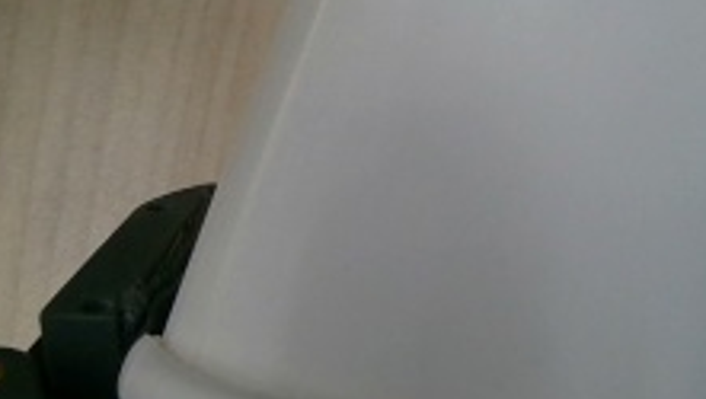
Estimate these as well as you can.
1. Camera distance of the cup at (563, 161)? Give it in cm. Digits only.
4.9
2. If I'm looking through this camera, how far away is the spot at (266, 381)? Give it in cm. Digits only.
5.0
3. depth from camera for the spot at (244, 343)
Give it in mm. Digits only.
51
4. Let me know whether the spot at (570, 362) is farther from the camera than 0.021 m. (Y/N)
Y
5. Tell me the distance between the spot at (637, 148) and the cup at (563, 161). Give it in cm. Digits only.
0.5
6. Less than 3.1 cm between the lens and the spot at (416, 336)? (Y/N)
N
